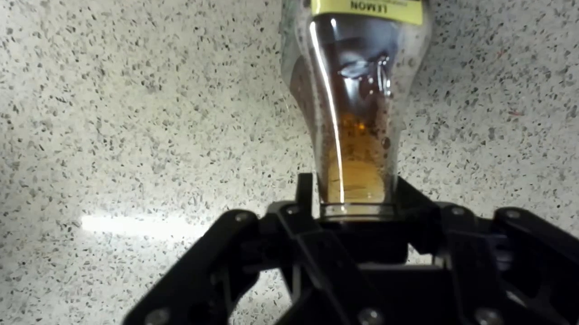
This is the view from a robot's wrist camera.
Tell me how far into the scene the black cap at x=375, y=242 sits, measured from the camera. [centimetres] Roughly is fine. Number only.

13

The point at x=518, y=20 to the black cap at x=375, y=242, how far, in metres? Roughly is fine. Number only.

0.22

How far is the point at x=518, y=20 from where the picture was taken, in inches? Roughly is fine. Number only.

10

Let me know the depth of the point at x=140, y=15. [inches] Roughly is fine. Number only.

9

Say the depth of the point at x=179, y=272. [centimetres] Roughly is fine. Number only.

9

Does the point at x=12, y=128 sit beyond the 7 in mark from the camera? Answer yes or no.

yes

